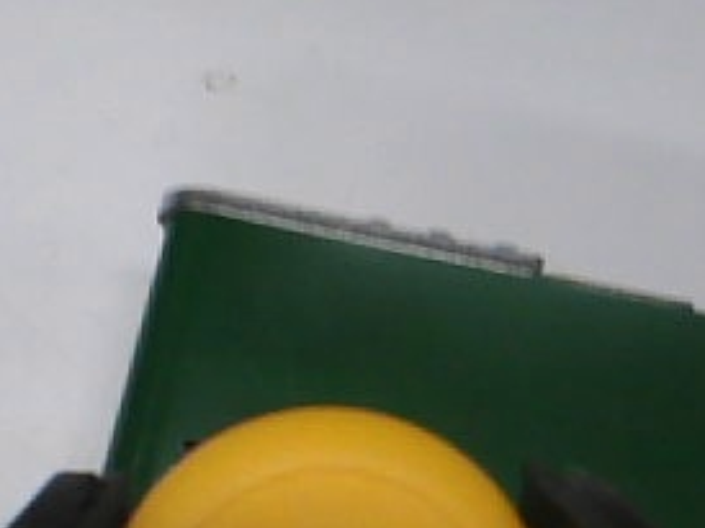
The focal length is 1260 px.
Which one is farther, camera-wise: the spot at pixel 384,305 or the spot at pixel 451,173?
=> The spot at pixel 451,173.
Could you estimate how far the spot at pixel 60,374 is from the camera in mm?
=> 318 millimeters.
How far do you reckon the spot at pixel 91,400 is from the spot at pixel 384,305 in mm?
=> 98 millimeters.
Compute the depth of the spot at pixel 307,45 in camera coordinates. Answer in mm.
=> 357 millimeters.
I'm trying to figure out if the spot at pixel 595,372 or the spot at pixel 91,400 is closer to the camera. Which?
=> The spot at pixel 595,372.
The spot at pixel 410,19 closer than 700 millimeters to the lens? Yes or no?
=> Yes.
